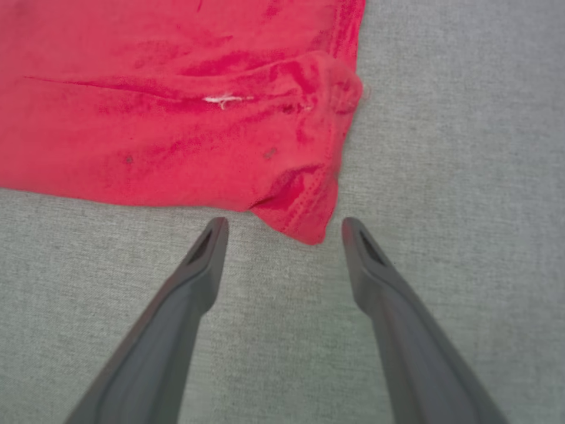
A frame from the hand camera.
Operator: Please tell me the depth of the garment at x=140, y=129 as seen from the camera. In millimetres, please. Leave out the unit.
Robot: 152
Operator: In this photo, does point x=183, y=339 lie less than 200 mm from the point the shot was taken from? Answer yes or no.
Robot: Yes
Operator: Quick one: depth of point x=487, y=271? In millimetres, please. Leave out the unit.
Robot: 141
